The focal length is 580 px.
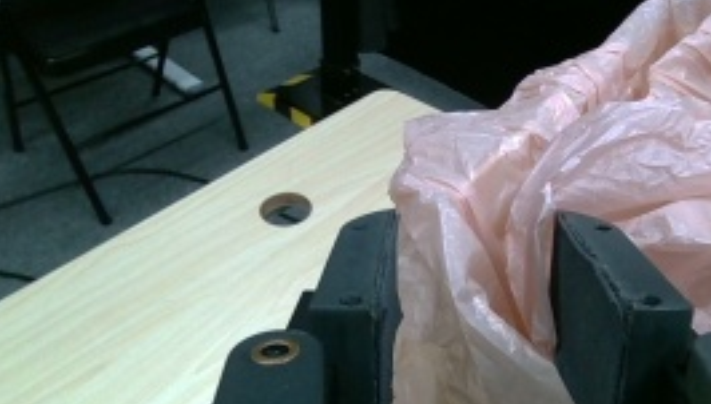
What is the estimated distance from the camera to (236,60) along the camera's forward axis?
2.149m

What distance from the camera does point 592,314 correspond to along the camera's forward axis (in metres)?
0.083

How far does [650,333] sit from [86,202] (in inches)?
65.28

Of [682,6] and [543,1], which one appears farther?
[543,1]

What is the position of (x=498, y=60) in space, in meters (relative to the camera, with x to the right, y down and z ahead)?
(0.382, -0.375, 1.524)

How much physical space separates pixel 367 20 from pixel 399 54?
142mm

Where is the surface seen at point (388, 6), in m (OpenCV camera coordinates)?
(0.104, -0.570, 1.731)

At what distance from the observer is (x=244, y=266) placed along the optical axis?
0.522m

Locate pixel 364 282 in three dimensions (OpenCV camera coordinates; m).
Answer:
(0.002, 0.012, 0.084)

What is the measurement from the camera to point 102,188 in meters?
1.604

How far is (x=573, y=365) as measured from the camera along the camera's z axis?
0.091m

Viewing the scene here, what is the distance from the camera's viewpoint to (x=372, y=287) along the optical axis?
8.3cm

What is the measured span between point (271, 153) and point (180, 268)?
179 mm

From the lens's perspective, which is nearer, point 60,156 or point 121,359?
point 121,359

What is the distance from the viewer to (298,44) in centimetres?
223.7

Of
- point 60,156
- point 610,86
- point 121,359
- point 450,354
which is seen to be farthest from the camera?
point 60,156

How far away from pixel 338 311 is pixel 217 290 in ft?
1.446

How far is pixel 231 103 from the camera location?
166.0 cm

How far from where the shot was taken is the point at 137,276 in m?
0.514

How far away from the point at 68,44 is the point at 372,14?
2.682ft

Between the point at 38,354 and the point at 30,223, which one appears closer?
the point at 38,354

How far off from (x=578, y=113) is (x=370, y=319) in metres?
0.111

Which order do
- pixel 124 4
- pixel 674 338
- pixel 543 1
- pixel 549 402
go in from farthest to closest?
pixel 124 4
pixel 543 1
pixel 549 402
pixel 674 338
